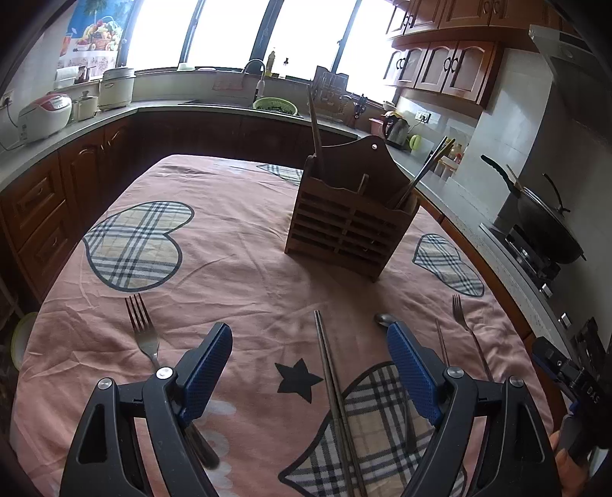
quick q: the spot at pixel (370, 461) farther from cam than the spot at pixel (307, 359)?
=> no
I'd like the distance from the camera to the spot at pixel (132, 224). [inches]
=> Close to 12.6 in.
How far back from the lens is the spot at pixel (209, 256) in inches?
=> Depth: 12.5 in.
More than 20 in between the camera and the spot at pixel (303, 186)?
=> no
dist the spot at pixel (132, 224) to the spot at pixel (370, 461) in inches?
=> Looks like 17.3 in.
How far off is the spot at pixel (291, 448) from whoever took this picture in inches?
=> Roughly 6.2 in from the viewpoint.
